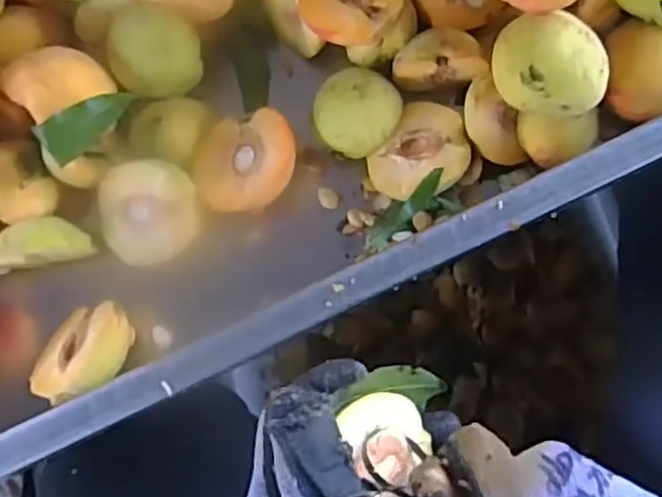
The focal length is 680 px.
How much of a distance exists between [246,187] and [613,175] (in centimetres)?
22.1

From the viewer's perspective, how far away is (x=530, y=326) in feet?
2.069

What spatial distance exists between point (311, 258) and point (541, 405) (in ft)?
0.942

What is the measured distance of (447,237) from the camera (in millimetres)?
387

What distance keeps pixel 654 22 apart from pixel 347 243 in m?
0.236

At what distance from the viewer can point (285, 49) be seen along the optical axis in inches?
18.64

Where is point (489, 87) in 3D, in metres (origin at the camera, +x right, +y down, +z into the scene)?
(0.097, -0.099, 0.393)

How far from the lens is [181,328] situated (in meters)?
0.498

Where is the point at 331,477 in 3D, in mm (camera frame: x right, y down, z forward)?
(2, 88, 288)

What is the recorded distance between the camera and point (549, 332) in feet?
2.033

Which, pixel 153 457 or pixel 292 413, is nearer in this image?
pixel 292 413

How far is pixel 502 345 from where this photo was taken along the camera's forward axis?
65.1 cm

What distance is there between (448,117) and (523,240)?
27.8cm

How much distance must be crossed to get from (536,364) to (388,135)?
0.311 m

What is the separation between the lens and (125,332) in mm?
442

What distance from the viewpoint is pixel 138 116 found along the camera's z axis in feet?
1.512

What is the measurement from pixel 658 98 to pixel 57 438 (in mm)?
395

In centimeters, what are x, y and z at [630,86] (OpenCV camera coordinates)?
(18.3, -9.8, 38.3)

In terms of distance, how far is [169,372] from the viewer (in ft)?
1.331
